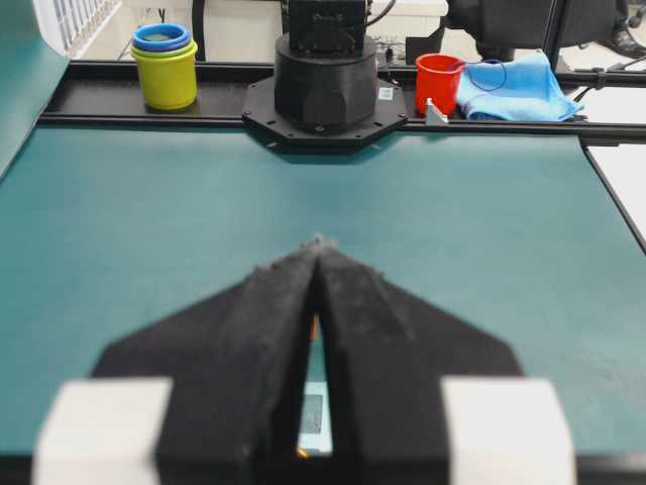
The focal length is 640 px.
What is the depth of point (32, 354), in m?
0.49
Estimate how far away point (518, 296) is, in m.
0.56
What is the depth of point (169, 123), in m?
0.83
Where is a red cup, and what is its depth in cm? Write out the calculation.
Pixel: (436, 82)
Opposite edges: (416, 81), (458, 86)
Span in pixels = √((458 - 416)² + (86 - 81)²) = 42 px
True span ≈ 5.4 cm
Depth = focal length · true span / span in pixels = 640 · 5.4 / 42 = 82.3 cm
